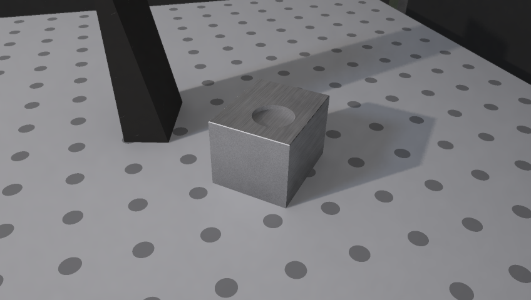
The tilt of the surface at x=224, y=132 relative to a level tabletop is 90°.
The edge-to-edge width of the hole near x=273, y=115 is 4 centimeters.
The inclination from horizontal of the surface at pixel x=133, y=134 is 90°.
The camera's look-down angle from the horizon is 36°.
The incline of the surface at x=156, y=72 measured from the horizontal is 78°.
